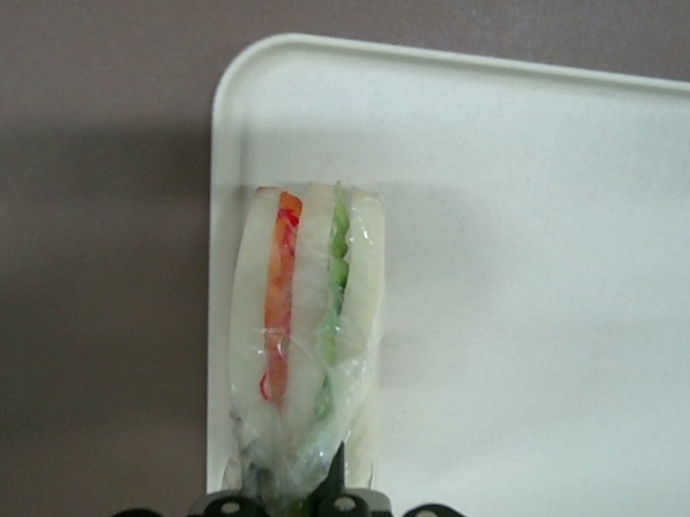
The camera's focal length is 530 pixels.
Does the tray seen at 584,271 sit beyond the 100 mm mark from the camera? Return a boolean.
True
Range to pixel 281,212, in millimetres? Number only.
167
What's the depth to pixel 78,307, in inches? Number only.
10.2
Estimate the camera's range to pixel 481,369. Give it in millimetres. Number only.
263
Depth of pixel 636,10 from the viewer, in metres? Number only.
0.215
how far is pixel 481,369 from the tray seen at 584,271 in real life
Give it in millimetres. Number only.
70
